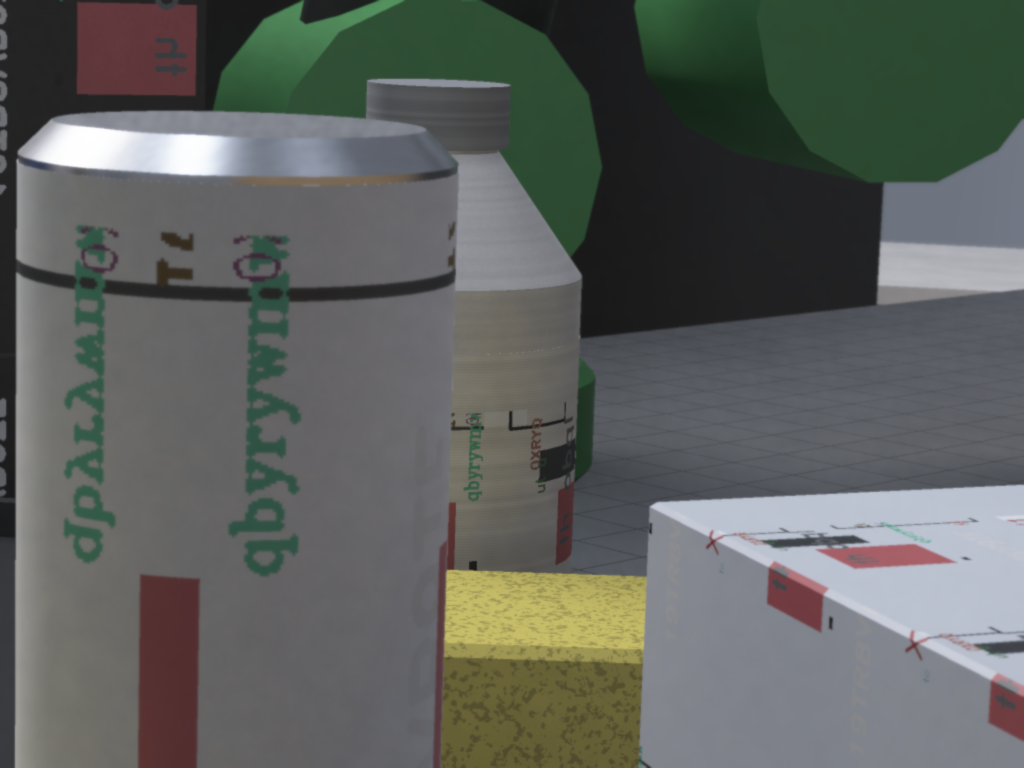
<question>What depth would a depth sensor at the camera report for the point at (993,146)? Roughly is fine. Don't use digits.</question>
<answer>Seventy-seven centimetres</answer>
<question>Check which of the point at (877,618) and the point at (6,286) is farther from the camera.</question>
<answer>The point at (6,286)</answer>
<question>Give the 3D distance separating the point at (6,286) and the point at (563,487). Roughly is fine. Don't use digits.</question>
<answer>Twenty-one centimetres</answer>
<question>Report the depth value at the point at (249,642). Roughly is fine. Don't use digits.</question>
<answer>Thirty centimetres</answer>
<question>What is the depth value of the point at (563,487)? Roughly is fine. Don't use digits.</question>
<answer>Fifty-five centimetres</answer>
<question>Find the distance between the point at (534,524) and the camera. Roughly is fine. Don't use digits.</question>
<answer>Fifty-four centimetres</answer>
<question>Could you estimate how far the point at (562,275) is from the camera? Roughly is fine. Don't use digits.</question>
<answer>Fifty-four centimetres</answer>
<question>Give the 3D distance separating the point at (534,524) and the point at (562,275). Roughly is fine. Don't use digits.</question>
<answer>Five centimetres</answer>
